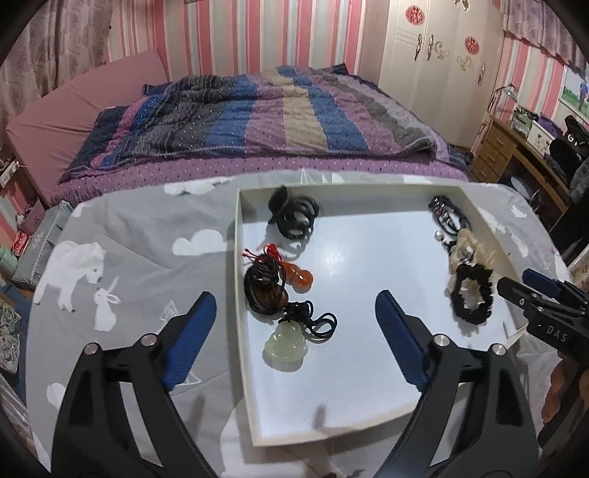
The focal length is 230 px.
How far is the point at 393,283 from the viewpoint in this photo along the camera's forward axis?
21.4cm

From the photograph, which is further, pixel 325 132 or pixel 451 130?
pixel 451 130

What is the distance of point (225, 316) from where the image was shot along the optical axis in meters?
0.186

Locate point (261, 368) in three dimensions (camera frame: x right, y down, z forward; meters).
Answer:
(-0.026, 0.107, 0.158)

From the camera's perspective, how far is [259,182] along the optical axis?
296mm

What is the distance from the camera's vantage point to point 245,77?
165.3cm

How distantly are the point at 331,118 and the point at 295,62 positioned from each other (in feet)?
5.544

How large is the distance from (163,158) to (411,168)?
104.4 centimetres

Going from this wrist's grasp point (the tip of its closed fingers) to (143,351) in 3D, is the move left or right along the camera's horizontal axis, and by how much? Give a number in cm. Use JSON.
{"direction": "left", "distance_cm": 5.3}

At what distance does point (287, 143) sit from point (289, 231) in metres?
0.686

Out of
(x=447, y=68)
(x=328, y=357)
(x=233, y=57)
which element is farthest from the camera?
(x=233, y=57)

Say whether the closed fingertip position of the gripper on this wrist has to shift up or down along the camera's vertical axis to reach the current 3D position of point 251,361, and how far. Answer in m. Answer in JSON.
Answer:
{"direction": "down", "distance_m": 0.067}

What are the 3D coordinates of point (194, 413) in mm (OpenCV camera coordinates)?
(-79, 143, 126)

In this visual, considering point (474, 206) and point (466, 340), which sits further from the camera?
point (474, 206)

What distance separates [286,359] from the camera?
163mm

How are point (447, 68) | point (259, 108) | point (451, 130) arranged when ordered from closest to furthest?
point (259, 108) → point (447, 68) → point (451, 130)

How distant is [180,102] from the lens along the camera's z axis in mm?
1137

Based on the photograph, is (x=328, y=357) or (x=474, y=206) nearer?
(x=328, y=357)

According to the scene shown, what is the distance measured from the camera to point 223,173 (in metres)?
0.778

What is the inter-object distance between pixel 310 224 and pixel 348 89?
5.424 ft

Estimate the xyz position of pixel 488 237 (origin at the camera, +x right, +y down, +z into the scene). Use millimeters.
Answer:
(276, 4, 234)

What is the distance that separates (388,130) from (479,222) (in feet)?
2.729

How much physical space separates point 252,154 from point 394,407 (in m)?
0.851

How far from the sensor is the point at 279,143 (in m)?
0.827

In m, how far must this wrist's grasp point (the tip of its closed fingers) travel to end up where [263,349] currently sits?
0.074

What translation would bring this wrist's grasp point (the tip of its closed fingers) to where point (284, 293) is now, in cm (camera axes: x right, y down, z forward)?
(-0.8, 1.6, 6.2)

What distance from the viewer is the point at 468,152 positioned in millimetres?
2015
